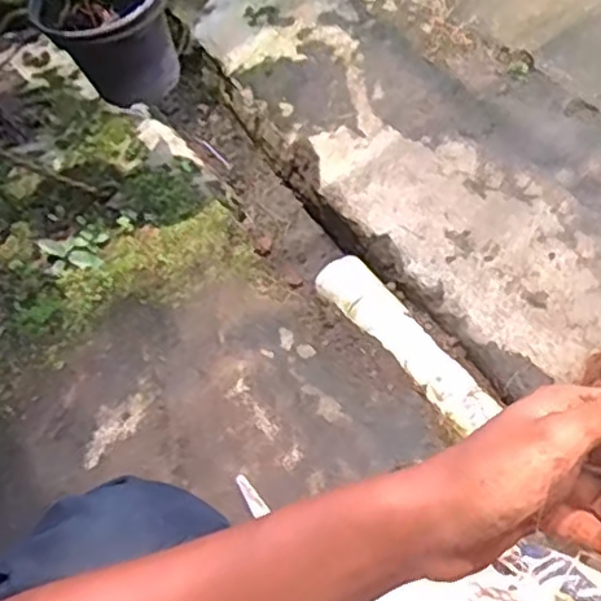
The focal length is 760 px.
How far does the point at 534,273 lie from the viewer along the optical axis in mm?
1044

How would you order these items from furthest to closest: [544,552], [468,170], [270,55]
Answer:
1. [270,55]
2. [468,170]
3. [544,552]

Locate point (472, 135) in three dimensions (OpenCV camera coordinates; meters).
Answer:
(0.282, -0.268, 1.240)

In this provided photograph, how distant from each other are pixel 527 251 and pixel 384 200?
0.804ft

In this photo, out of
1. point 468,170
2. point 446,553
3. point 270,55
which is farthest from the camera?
point 270,55

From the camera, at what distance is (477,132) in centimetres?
123.7

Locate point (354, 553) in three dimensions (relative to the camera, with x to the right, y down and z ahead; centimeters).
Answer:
(2.3, 10.9, 32.2)

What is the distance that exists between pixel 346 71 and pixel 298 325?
53.3cm

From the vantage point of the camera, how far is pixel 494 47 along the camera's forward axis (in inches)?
53.47

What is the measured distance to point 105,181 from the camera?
1.304m

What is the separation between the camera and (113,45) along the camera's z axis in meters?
1.025

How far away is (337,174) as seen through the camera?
1.244 metres

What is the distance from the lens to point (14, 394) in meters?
1.095

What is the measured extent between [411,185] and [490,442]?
91.6cm

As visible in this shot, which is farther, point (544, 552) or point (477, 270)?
point (477, 270)

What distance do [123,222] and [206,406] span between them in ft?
1.199

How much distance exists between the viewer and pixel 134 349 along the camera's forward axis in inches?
43.35

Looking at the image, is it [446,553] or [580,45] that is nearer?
[446,553]

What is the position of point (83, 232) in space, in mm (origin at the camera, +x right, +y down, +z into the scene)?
(-319, -99, 1244)

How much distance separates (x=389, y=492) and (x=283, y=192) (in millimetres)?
1088

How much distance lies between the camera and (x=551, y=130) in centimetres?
120.3

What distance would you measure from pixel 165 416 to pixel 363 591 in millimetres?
728

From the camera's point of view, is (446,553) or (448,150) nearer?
(446,553)
